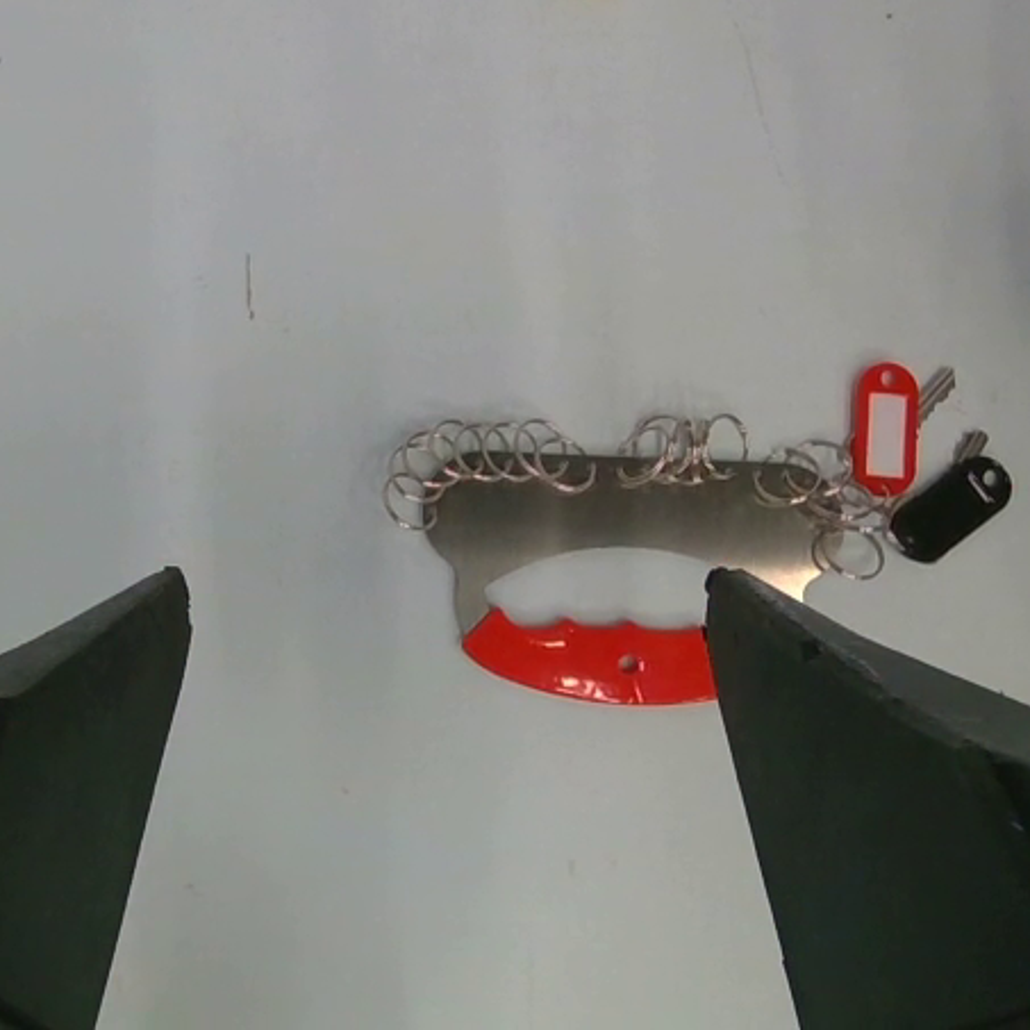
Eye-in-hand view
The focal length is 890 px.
The breadth of the black tag near (x=947, y=510) is about 22mm.
The true length of the black tag near (x=947, y=510), not its pixel size, is 49mm.
The Euclidean distance from the black tag near (x=947, y=510) to the red tag near (x=883, y=426) measures 37mm.
